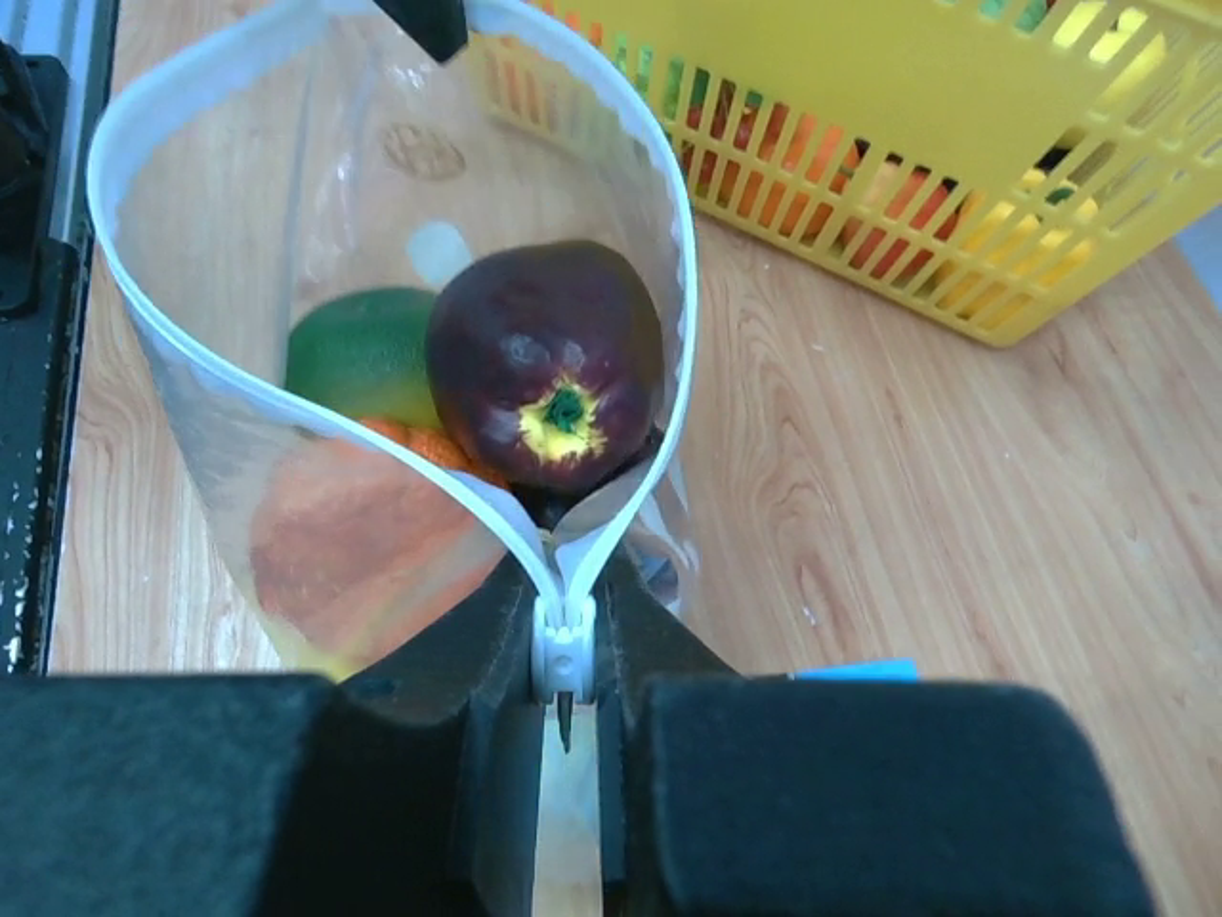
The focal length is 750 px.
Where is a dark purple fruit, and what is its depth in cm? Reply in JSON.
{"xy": [545, 367], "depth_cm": 18.5}
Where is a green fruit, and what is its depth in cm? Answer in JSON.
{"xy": [358, 348], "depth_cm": 23.2}
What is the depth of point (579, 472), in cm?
19.2
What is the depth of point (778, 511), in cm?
39.8
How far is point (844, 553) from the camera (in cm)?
39.2
